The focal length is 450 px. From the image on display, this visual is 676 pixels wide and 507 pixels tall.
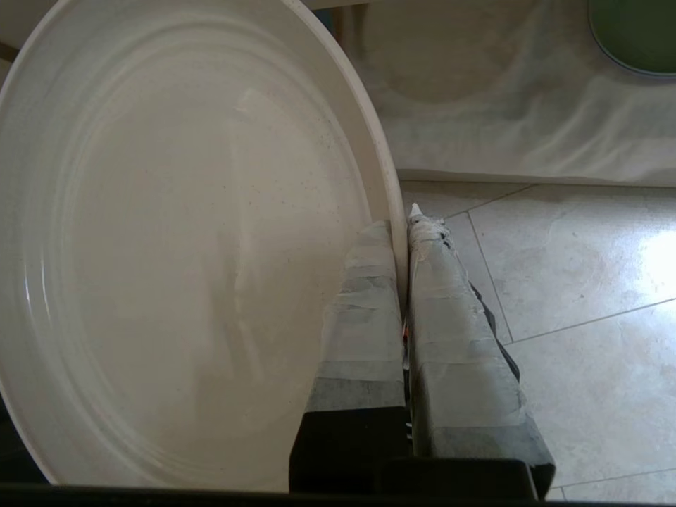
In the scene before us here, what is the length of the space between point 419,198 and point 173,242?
976 millimetres

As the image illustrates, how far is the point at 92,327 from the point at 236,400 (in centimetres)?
7.3

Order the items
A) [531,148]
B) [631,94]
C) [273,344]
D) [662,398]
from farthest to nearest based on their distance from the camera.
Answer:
[662,398]
[531,148]
[631,94]
[273,344]

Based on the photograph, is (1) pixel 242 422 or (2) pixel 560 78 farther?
(2) pixel 560 78

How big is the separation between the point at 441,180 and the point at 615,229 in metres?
0.393

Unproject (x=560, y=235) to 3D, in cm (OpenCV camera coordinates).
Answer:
(49.9, -4.0, 98.4)

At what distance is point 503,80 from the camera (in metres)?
0.603

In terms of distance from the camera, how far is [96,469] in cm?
18.5

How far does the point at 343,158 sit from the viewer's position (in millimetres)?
154

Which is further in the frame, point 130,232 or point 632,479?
point 632,479

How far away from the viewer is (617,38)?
525mm

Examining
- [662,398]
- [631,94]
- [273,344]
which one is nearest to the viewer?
[273,344]

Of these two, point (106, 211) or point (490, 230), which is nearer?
point (106, 211)

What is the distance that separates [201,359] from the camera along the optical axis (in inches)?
7.47

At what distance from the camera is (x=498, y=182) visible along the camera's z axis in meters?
1.008

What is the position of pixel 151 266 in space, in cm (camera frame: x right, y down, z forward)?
(-7.8, 0.5, 19.4)

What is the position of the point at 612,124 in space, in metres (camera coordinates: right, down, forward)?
(0.360, -0.169, 0.571)

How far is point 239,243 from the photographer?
179 millimetres

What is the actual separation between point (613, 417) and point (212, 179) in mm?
1050

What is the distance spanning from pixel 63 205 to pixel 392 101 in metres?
0.550

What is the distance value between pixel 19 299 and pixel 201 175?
0.096 m

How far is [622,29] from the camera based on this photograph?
0.526m

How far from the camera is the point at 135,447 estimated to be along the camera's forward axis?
0.191 m
